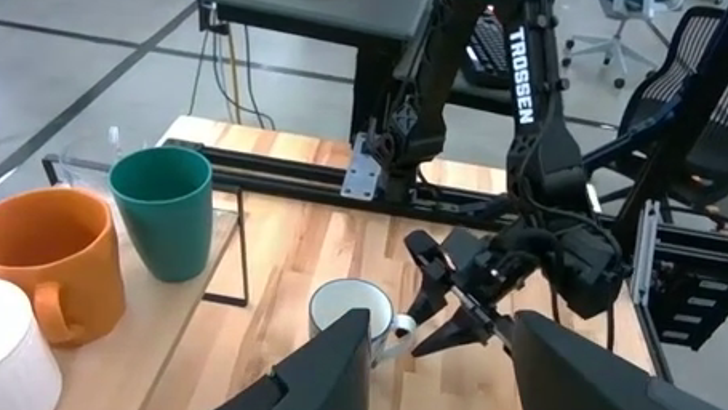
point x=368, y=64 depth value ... 114 cm
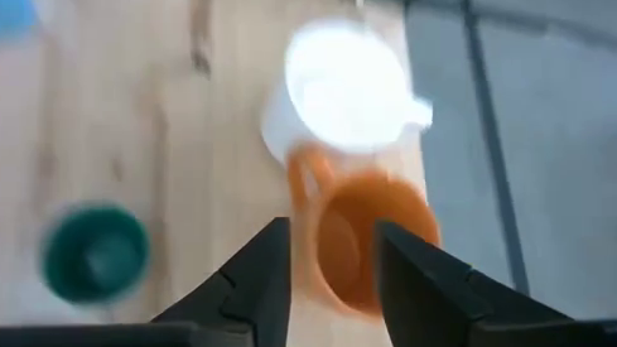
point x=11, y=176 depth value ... 39 cm
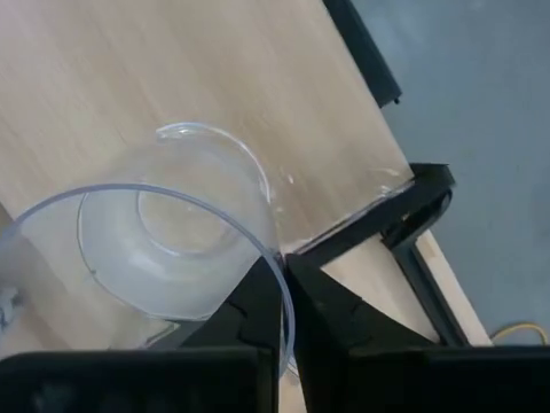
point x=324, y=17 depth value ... 20 cm
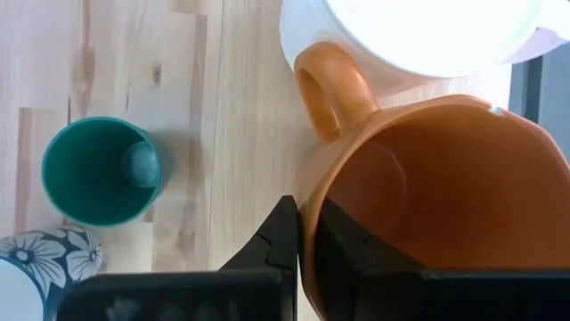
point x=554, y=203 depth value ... 10 cm
